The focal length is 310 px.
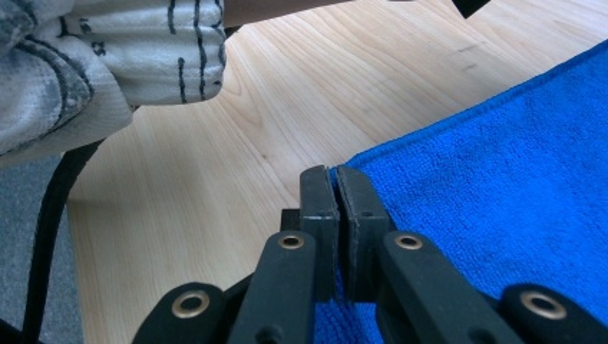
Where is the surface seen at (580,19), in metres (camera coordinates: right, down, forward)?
(0.255, -0.140, 0.286)

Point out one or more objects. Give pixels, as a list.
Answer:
- patterned sleeve (108,59)
- cloth (504,159)
- black cable (50,215)

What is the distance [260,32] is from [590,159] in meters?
0.268

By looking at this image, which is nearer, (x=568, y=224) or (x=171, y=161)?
(x=568, y=224)

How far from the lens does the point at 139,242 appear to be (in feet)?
0.551

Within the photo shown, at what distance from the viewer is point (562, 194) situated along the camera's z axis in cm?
16.7

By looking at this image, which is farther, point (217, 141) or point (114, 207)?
point (217, 141)

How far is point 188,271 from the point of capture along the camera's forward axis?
6.19 inches

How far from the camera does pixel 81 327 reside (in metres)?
0.145

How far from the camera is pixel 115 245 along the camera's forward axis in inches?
6.59

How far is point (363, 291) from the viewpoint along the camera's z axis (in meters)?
0.079

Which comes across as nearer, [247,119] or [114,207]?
[114,207]

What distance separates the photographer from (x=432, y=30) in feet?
0.934

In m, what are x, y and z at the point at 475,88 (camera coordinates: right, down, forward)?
(0.130, -0.063, 0.234)

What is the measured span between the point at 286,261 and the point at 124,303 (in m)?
0.127

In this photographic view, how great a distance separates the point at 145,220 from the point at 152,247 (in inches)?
0.74

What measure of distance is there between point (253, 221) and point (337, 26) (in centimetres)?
21.5

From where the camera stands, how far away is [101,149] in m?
0.211
